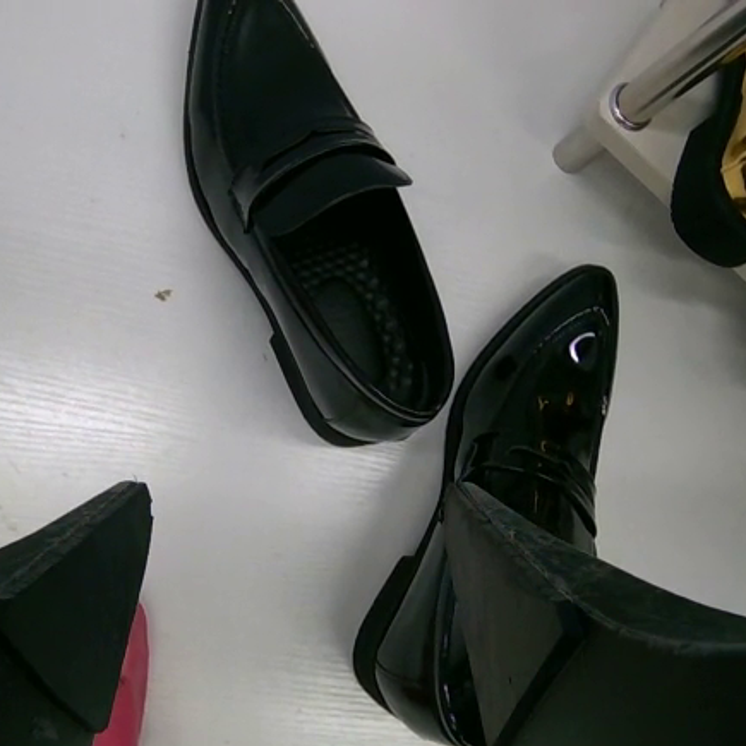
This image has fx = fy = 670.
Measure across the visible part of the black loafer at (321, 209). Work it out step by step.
Actual size: about 10.5 cm
Edge pixels: (231, 255), (399, 170)
Size in pixels = sqrt((399 - 231)^2 + (255 - 170)^2) = 188 px
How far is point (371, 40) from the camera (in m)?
0.438
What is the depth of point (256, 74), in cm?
36.6
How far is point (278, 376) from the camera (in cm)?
40.8
